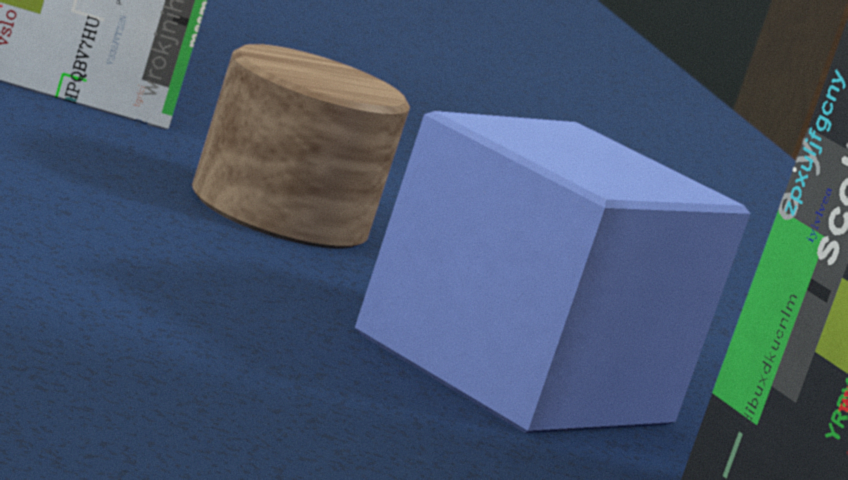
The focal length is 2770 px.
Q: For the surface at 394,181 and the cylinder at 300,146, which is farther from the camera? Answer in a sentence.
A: Seen from the camera, of the surface at 394,181 and the cylinder at 300,146 the further one is the surface at 394,181.
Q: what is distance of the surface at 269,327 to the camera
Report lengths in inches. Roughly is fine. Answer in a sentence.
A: The photo places the surface at 269,327 at a depth of 22 inches.
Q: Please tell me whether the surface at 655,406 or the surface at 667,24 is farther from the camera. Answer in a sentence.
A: Given the surface at 655,406 and the surface at 667,24, the farther one from the lens is the surface at 667,24.
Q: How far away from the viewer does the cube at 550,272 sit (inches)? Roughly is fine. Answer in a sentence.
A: In this image, the depth of the cube at 550,272 is roughly 21 inches.
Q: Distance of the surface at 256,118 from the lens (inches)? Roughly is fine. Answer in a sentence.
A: The range from the camera to the surface at 256,118 is 25 inches.
